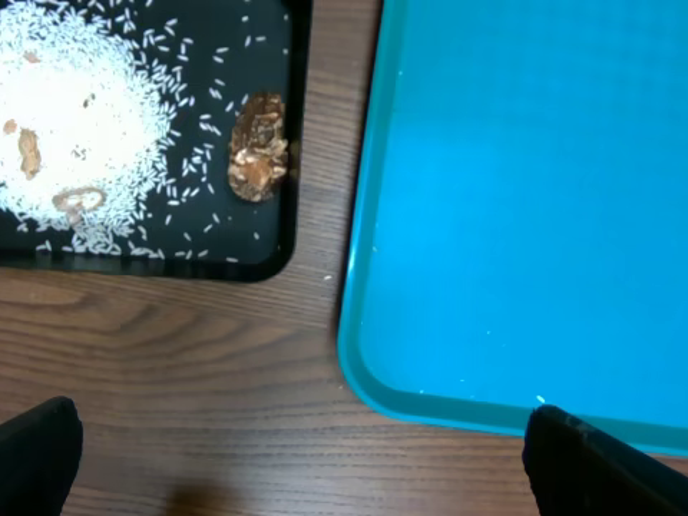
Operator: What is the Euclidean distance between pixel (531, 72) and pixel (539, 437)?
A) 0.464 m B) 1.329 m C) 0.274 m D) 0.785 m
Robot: C) 0.274 m
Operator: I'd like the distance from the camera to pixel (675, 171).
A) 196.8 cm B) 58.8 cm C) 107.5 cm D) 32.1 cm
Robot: D) 32.1 cm
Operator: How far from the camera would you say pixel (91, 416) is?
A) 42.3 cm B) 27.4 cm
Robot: B) 27.4 cm
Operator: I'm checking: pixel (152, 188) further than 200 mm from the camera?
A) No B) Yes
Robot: B) Yes
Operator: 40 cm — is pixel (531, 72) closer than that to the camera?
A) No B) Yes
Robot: B) Yes
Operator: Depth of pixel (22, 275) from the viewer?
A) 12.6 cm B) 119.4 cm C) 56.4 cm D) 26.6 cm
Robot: D) 26.6 cm
